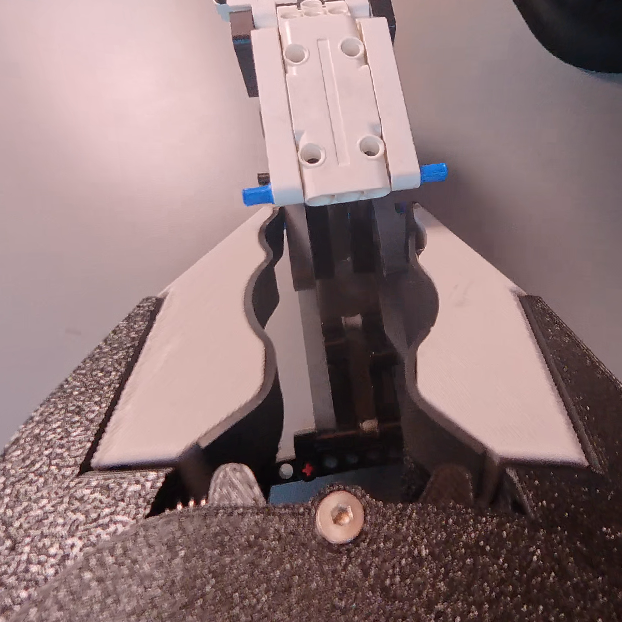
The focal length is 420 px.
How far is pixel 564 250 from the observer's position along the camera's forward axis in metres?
0.18

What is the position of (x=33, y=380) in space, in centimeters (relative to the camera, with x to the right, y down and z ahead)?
(-10.8, 2.5, 18.5)

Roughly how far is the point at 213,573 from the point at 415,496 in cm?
12.7

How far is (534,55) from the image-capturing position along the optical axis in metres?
0.20

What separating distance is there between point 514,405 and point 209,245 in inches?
6.06

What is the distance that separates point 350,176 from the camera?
4.20 inches

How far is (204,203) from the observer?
0.651 feet

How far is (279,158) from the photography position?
0.356 feet

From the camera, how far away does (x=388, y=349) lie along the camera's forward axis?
0.15m

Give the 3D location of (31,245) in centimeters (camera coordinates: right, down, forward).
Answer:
(-12.3, -3.2, 19.9)

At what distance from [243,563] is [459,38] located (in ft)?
0.85

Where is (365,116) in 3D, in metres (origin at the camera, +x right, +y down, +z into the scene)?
(0.016, -0.055, 0.109)

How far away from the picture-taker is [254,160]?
0.20m

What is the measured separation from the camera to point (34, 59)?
0.23 meters

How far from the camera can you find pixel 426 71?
0.21 meters

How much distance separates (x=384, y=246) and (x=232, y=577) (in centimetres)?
13.9
